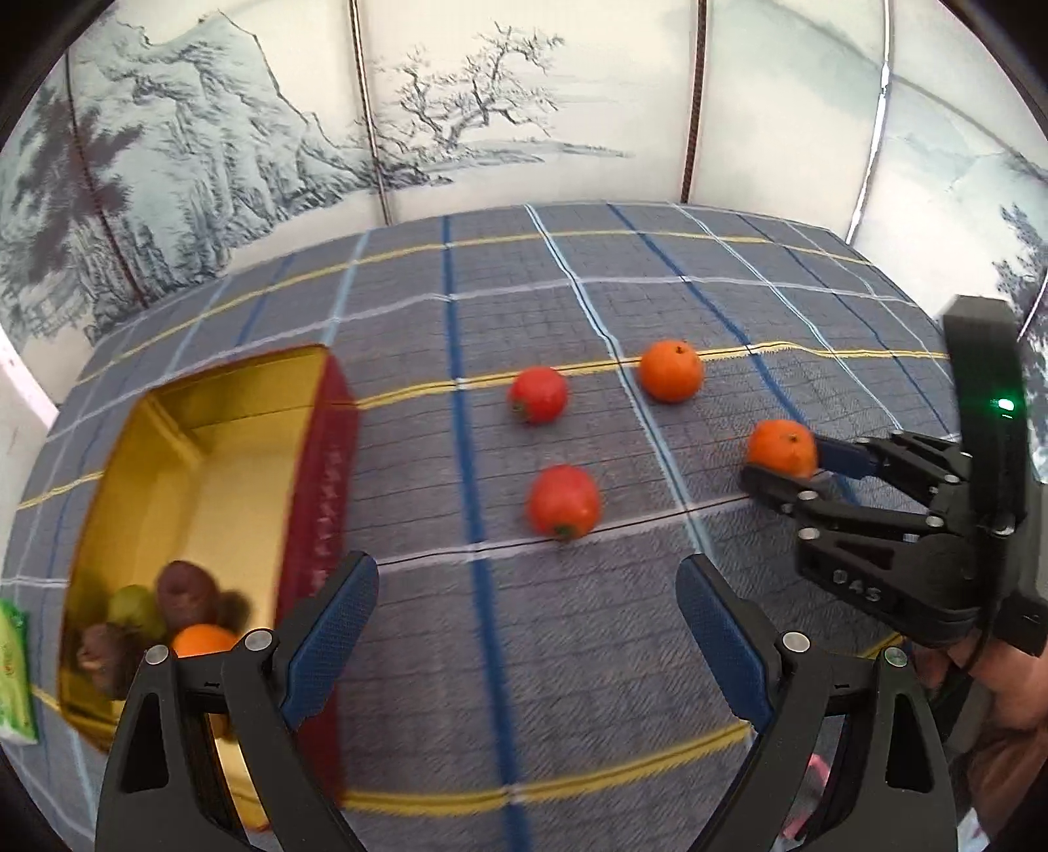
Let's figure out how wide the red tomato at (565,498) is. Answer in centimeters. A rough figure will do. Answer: Roughly 3cm.
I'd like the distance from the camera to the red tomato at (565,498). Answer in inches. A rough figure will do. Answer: Roughly 6in.
